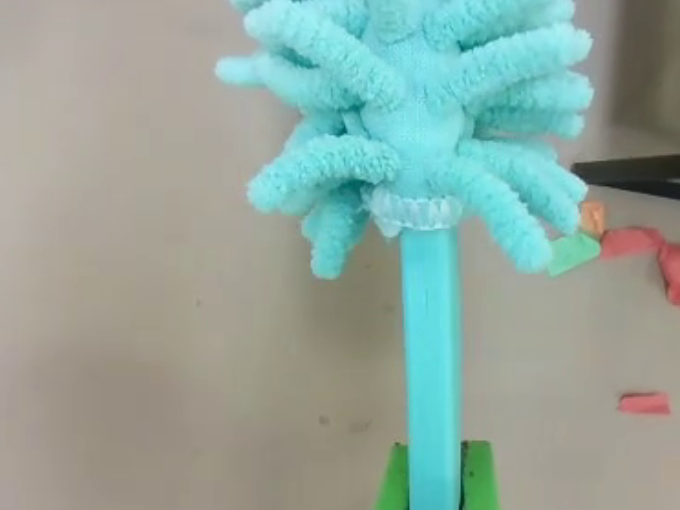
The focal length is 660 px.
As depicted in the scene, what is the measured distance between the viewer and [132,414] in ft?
1.325

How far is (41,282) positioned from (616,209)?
37.0 centimetres

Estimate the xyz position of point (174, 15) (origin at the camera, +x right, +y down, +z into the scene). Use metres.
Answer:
(-0.102, -0.146, 0.378)

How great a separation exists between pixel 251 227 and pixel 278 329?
0.210 ft

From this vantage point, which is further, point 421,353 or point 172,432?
point 172,432

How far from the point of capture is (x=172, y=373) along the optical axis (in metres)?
0.401

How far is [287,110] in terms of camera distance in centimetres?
38.4

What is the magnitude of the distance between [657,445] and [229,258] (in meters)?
0.315

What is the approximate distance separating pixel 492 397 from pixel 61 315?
0.281 m

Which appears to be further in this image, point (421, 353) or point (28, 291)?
point (28, 291)

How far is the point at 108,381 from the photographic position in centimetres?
40.2

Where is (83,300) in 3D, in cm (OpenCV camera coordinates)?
(-16.3, 2.7, 39.7)

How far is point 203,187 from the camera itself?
0.389 meters

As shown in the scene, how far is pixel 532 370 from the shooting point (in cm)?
40.2

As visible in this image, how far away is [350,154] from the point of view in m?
0.104

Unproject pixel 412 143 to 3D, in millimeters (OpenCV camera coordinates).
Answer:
(11, -18, 102)

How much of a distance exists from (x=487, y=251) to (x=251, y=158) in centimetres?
15.2

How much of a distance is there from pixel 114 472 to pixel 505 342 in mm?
271

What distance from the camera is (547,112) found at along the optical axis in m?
0.109

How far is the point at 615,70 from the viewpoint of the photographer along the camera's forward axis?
0.381 metres
